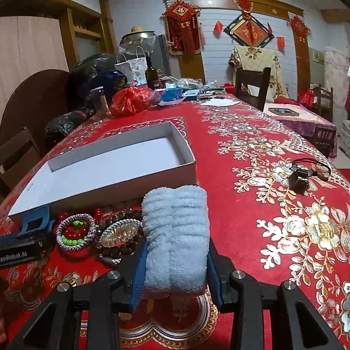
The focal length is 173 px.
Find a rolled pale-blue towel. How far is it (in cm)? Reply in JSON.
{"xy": [175, 237], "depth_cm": 10.4}
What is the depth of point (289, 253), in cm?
12.8
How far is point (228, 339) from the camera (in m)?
0.089
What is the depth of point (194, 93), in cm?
75.3
